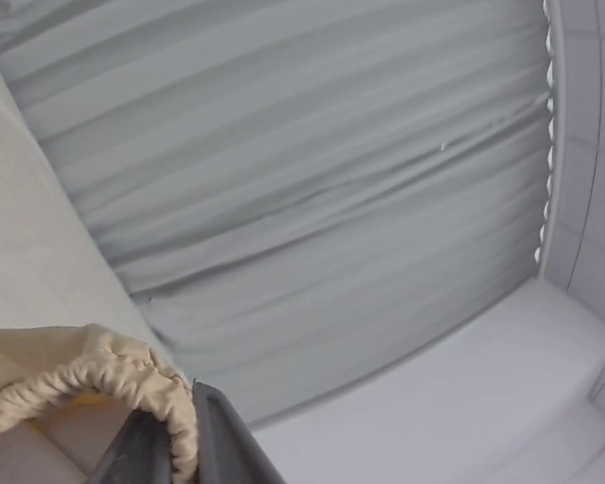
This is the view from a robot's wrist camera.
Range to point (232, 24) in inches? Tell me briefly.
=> The distance between the lens and point (232, 24) is 39.8 inches.
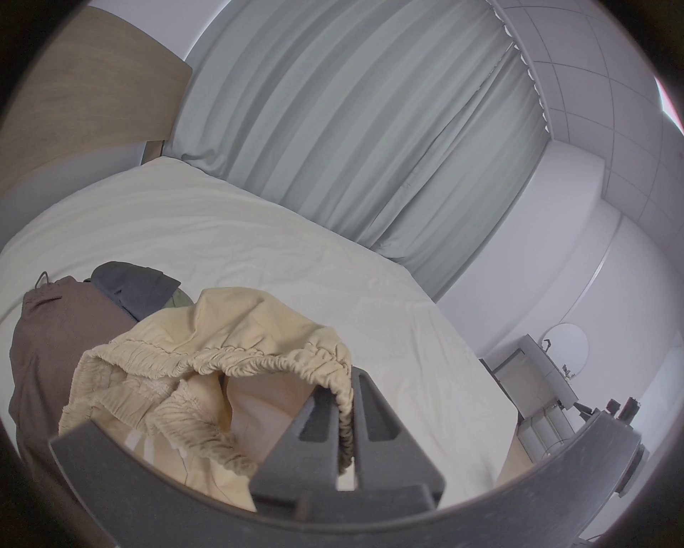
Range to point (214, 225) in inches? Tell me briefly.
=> The distance between the lens and point (214, 225) is 19.3 inches.
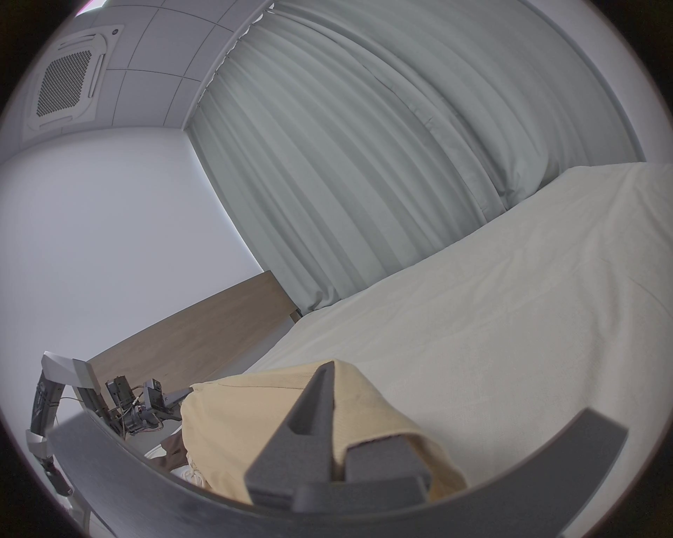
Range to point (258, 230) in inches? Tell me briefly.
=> The distance between the lens and point (258, 230) is 52.3 inches.
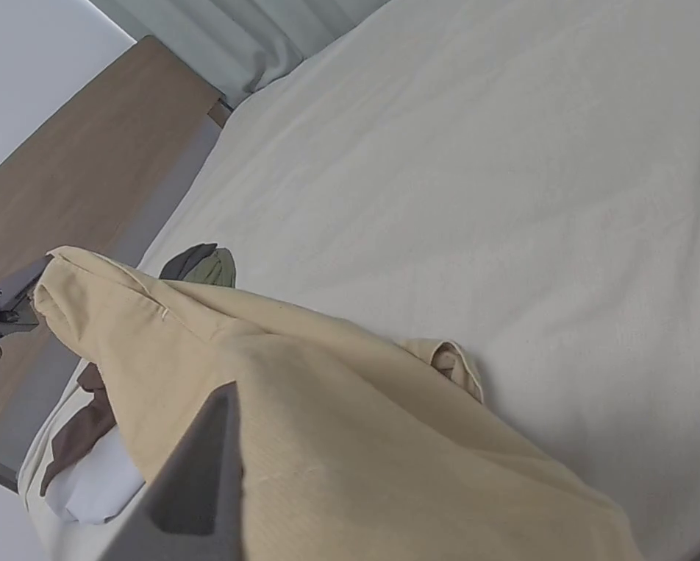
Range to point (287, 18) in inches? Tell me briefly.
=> The distance between the lens and point (287, 18) is 41.5 inches.
